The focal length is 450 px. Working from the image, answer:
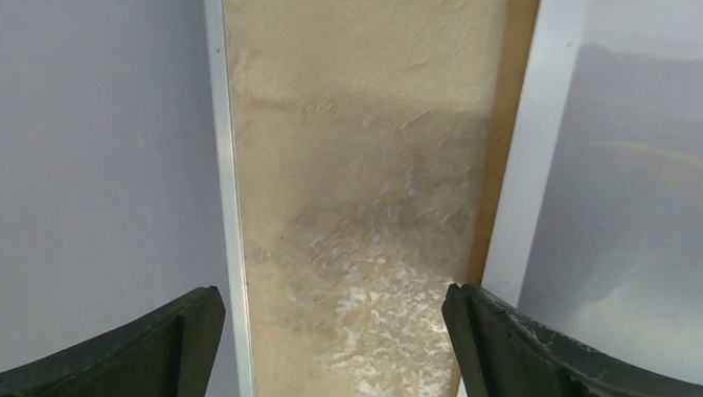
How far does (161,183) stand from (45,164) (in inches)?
2.08

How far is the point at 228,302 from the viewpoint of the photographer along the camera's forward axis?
0.203 metres

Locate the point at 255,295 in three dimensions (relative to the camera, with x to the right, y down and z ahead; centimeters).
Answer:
(-4.1, 4.2, 19.5)

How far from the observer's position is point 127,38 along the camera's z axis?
177 mm

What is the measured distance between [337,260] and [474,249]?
5.3 centimetres

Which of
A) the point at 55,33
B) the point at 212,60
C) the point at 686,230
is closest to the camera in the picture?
the point at 686,230

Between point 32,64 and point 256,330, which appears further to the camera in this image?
point 256,330

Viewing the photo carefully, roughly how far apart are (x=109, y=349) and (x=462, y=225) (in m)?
0.109

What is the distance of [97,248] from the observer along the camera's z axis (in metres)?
0.176

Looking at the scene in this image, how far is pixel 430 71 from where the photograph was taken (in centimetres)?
14.6

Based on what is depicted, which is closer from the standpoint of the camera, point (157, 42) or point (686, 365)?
point (686, 365)

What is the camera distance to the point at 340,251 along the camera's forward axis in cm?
17.3

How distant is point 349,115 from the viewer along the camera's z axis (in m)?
0.160

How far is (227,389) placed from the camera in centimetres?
21.8

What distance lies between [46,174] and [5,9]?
51 millimetres

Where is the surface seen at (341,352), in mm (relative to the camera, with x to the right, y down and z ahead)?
(-4, 64, 184)

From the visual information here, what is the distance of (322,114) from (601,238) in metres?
0.101

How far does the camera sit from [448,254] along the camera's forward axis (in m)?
0.157

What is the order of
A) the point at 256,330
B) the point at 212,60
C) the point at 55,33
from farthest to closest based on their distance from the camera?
the point at 256,330 → the point at 212,60 → the point at 55,33

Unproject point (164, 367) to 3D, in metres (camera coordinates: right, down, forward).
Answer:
(-0.044, 0.040, 0.104)

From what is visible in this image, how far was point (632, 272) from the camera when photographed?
0.135 m

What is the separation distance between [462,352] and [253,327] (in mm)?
97

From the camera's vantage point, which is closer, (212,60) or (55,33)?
(55,33)
